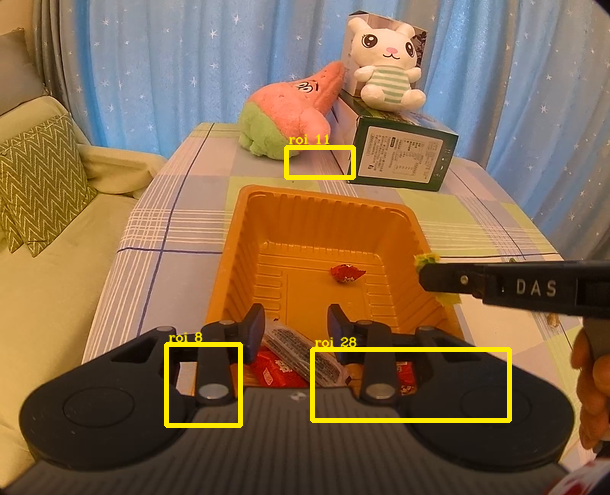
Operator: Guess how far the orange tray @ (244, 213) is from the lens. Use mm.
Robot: 295
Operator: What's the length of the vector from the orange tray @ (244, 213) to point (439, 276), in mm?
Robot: 202
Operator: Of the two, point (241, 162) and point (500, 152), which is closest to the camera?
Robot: point (241, 162)
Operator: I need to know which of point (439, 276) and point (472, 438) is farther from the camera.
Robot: point (439, 276)
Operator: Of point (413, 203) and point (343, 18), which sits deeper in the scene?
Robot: point (343, 18)
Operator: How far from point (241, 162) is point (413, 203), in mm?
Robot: 320
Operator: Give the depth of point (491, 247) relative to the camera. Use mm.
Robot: 419
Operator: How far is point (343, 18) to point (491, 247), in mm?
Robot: 668
